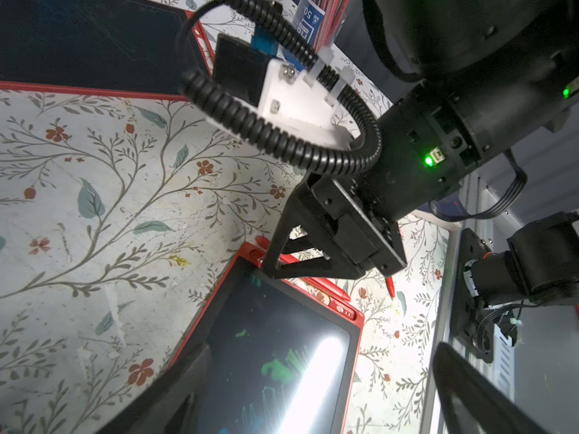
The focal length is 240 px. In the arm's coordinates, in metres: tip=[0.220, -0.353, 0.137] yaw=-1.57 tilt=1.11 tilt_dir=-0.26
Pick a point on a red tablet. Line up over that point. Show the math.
Red tablet: pixel (283, 339)
Where the gripper would land: (246, 369)
Offset right in the picture ≈ 0.027 m
Offset up in the picture ≈ 0.020 m
Picture right, in the arm's axes = (cos(yaw), sin(yaw)) = (cos(-1.57), sin(-1.57)) = (0.001, -1.000)
Picture up, in the arm's axes = (-sin(yaw), cos(yaw)) = (1.000, 0.001)
Move = offset right * picture right + offset up * picture up = 0.027 * (0.001, -1.000) + 0.020 * (1.000, 0.001) = (0.020, -0.027) m
Goal = tip + move = (0.220, -0.353) + (0.020, -0.027) = (0.240, -0.380) m
Distance to move = sqrt(0.020^2 + (-0.027)^2) = 0.034 m
Lined up already (within 0.02 m)? 0.034 >= 0.02, so no
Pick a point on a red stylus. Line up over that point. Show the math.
Red stylus: pixel (331, 286)
Where the gripper would land: (246, 369)
Offset right in the picture ≈ 0.076 m
Offset up in the picture ≈ 0.070 m
Picture right, in the arm's axes = (cos(yaw), sin(yaw)) = (cos(-1.57), sin(-1.57)) = (0.001, -1.000)
Picture up, in the arm's axes = (-sin(yaw), cos(yaw)) = (1.000, 0.001)
Move = offset right * picture right + offset up * picture up = 0.076 * (0.001, -1.000) + 0.070 * (1.000, 0.001) = (0.070, -0.076) m
Goal = tip + move = (0.220, -0.353) + (0.070, -0.076) = (0.290, -0.429) m
Distance to move = sqrt(0.070^2 + (-0.076)^2) = 0.103 m
Lined up already (within 0.02 m)? 0.103 >= 0.02, so no
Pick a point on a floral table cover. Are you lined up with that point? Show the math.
Floral table cover: pixel (121, 198)
Where the gripper would land: (246, 369)
Offset right in the picture ≈ -0.117 m
Offset up in the picture ≈ 0.107 m
Picture right, in the arm's axes = (cos(yaw), sin(yaw)) = (cos(-1.57), sin(-1.57)) = (0.001, -1.000)
Picture up, in the arm's axes = (-sin(yaw), cos(yaw)) = (1.000, 0.001)
Move = offset right * picture right + offset up * picture up = -0.117 * (0.001, -1.000) + 0.107 * (1.000, 0.001) = (0.107, 0.117) m
Goal = tip + move = (0.220, -0.353) + (0.107, 0.117) = (0.327, -0.236) m
Distance to move = sqrt(0.107^2 + 0.117^2) = 0.159 m
Lined up (within 0.02 m)? 0.159 >= 0.02, so no
